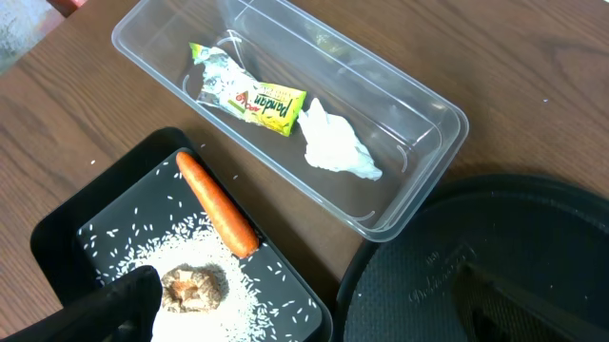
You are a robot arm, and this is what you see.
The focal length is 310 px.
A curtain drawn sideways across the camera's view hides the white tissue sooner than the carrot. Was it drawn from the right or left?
right

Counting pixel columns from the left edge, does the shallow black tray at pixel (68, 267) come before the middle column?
yes

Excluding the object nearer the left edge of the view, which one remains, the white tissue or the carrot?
the white tissue

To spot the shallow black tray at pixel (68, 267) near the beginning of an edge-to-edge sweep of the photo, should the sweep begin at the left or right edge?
left

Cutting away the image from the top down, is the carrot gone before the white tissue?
no

